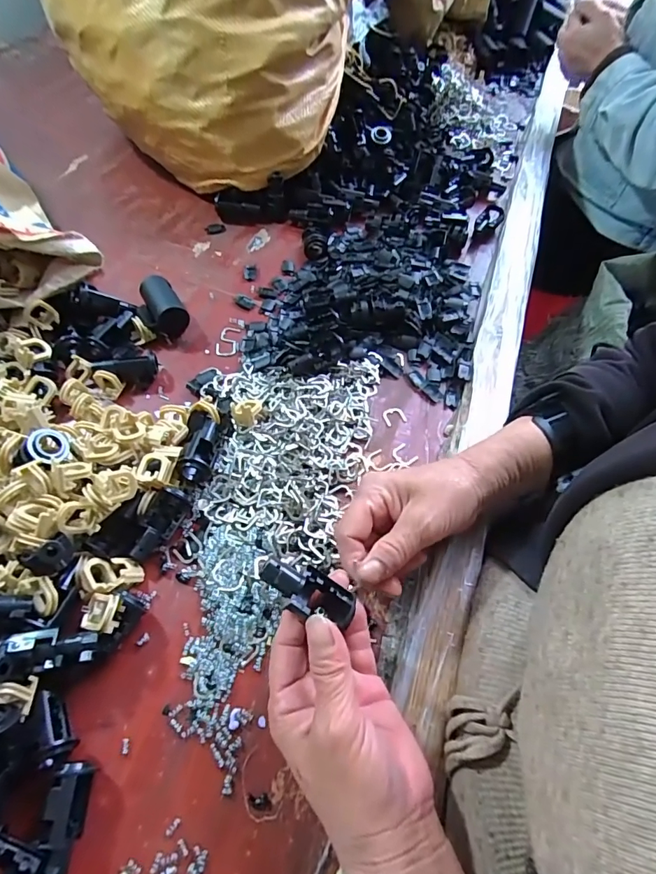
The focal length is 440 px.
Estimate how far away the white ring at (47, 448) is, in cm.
31.8
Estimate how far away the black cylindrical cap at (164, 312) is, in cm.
43.3
